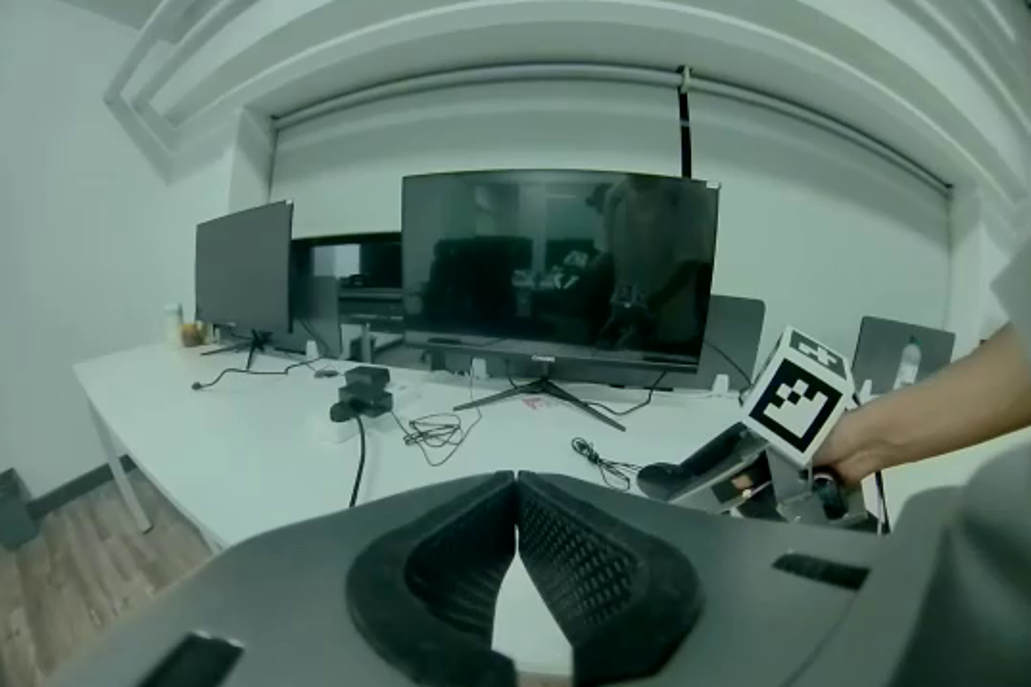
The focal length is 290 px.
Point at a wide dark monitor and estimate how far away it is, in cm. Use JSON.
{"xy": [521, 263], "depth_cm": 54.1}
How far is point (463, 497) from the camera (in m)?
0.087
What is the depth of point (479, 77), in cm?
85.4
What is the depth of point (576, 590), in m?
0.068
